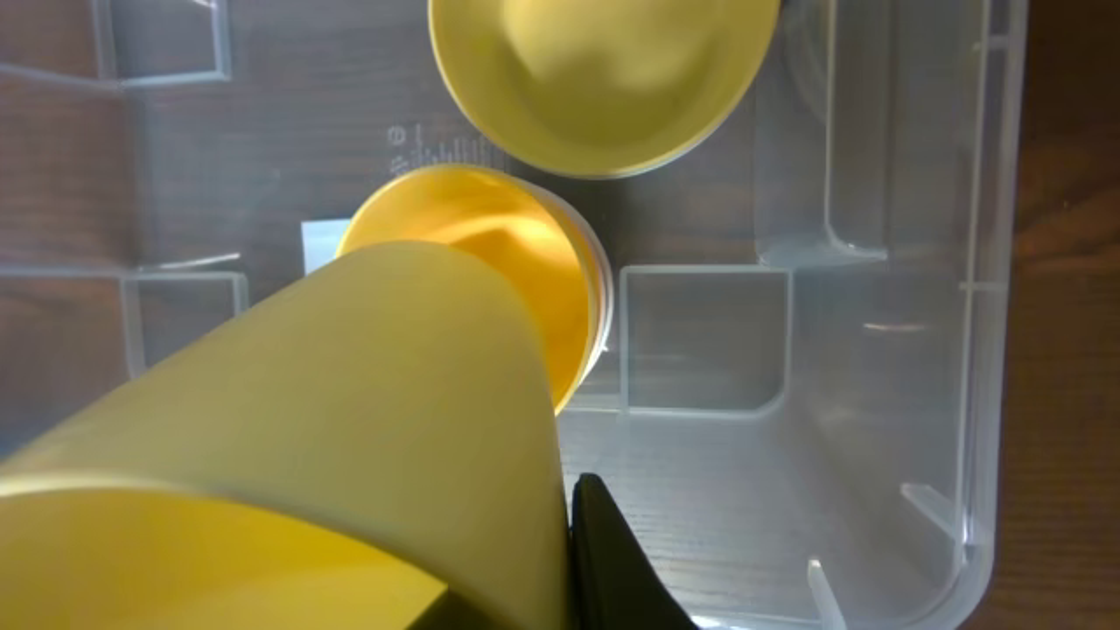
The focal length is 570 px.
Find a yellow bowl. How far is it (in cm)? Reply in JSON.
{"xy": [597, 84], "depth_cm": 23.6}
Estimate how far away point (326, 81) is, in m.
0.282
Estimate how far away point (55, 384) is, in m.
0.338
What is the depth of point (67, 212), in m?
0.322
